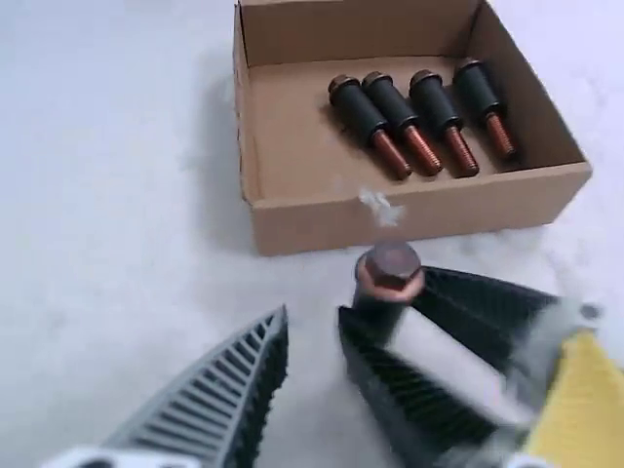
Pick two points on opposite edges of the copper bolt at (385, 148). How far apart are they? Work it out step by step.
True size ≈ 2.9 cm
Endpoints: (374, 133), (406, 176)
Apparent size = √((406 - 374)² + (176 - 133)²) = 54 px
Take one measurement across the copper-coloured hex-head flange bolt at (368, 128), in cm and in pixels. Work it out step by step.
True size ≈ 1.7 cm
Endpoints: (357, 137), (383, 118)
Apparent size = √((383 - 357)² + (137 - 118)²) = 32 px
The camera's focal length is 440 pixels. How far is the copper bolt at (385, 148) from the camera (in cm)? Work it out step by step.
Distance from the camera = focal length · true size / apparent size = 440 · 2.9 / 54 = 23.6 cm
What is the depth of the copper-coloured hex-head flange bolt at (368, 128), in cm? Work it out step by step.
Distance from the camera = focal length · true size / apparent size = 440 · 1.7 / 32 = 23.4 cm
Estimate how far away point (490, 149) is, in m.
0.238
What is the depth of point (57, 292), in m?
0.196
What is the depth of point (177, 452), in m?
0.080
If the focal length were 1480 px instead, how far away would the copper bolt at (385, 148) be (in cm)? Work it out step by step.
Distance from the camera = focal length · true size / apparent size = 1480 · 2.9 / 54 = 79.5 cm
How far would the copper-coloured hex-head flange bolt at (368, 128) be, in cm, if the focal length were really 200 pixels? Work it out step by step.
Distance from the camera = focal length · true size / apparent size = 200 · 1.7 / 32 = 10.6 cm
